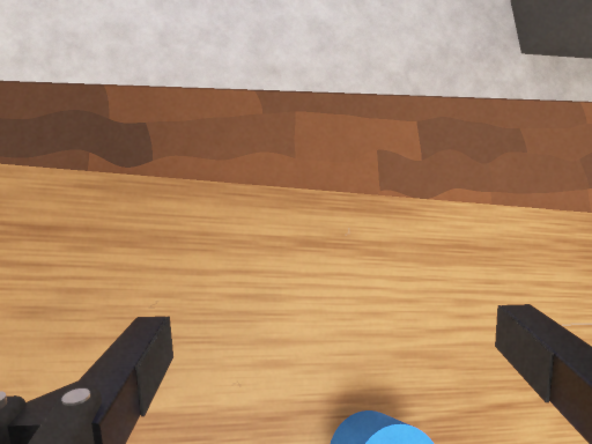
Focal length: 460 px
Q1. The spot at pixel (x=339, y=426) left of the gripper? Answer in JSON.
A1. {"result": false}

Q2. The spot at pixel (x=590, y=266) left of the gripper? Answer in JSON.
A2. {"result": false}

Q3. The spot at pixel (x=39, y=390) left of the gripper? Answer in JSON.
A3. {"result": true}

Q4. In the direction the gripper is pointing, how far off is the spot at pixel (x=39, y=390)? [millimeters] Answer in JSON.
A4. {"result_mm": 58}

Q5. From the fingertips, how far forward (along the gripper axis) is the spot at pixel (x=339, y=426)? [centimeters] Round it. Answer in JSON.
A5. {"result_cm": 8}

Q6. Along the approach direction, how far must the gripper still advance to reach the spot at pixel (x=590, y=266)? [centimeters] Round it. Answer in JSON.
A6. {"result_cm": 15}

